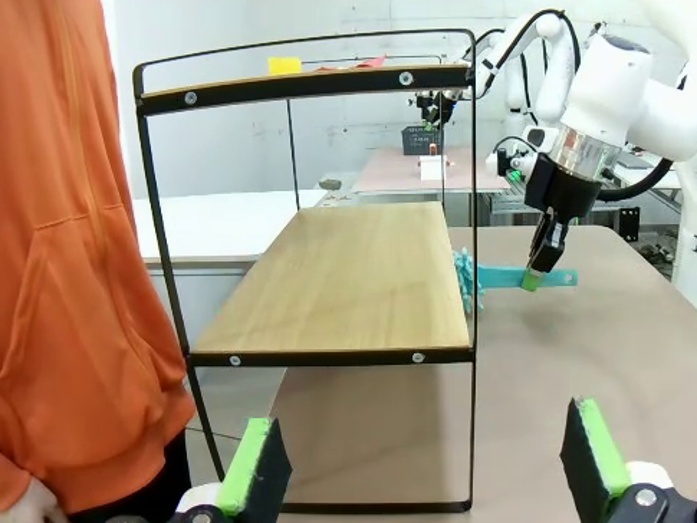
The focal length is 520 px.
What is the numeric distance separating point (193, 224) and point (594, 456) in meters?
1.368

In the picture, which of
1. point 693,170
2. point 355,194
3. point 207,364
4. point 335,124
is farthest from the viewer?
point 335,124

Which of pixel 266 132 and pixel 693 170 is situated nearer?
pixel 693 170

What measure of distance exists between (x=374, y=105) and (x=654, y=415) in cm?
331.3

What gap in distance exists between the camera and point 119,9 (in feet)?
5.578

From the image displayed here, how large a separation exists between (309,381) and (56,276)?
1.020 feet

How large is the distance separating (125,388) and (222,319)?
20.6 centimetres

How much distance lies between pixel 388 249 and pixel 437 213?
0.145 m

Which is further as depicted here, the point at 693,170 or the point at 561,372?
the point at 693,170

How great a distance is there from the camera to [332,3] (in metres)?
3.291

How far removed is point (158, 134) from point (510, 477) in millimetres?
2097

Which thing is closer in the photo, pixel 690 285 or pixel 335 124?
pixel 690 285

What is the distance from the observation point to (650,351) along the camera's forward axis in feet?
1.873

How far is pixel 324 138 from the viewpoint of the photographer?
11.930 feet

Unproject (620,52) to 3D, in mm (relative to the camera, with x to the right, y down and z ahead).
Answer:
(297, -237, 491)

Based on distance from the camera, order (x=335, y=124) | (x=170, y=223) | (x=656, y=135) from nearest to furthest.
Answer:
1. (x=656, y=135)
2. (x=170, y=223)
3. (x=335, y=124)

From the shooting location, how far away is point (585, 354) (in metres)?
0.588

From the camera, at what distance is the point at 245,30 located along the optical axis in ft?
10.704

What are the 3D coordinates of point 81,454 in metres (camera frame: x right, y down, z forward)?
(-0.278, 0.193, 0.459)

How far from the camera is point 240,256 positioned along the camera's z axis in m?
1.082

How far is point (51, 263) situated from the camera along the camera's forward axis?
0.435 meters

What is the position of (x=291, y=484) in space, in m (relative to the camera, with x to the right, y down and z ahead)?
(-0.055, 0.201, 0.439)

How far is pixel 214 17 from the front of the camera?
8.905ft
